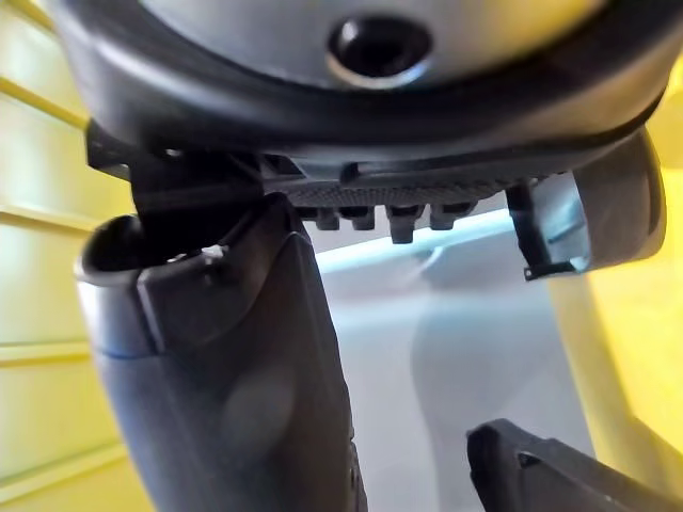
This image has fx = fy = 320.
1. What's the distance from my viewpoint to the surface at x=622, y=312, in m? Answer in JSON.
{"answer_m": 0.094}
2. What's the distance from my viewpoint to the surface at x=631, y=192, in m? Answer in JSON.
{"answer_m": 0.079}
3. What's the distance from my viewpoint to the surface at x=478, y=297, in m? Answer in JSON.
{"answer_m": 0.127}
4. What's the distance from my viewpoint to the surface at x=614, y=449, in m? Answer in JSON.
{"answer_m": 0.098}
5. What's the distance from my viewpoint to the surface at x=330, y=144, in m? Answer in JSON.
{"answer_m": 0.047}
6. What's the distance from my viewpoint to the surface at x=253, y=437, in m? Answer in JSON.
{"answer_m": 0.053}
